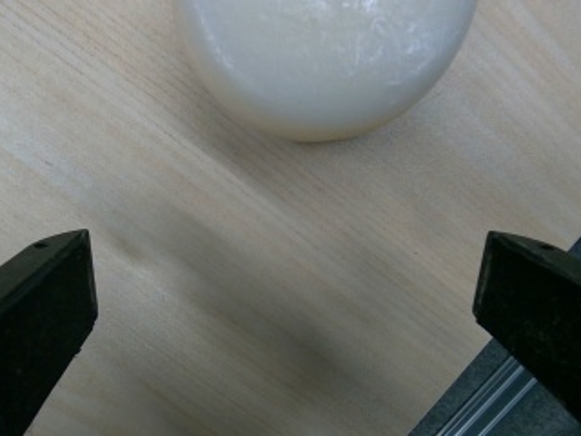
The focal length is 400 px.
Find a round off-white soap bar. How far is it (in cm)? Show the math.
Pixel: (316, 68)
Edges: (195, 70), (443, 70)
Size in pixels = 443 - 195 = 248 px
Actual size ≈ 5.2 cm
Depth = focal length · actual size / size in pixels = 400 · 5.2 / 248 = 8.4 cm
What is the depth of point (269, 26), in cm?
7.7
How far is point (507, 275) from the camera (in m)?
0.08
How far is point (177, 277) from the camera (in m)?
0.13
